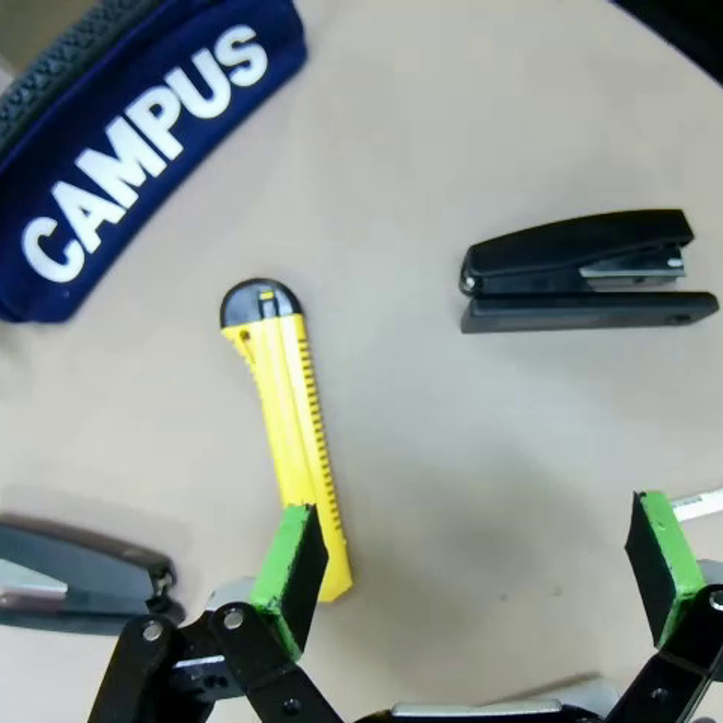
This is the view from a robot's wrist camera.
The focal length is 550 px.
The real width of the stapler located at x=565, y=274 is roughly 5.1 centimetres.
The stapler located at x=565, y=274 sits 23.7 centimetres from the camera.
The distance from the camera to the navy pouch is 19.2 centimetres.
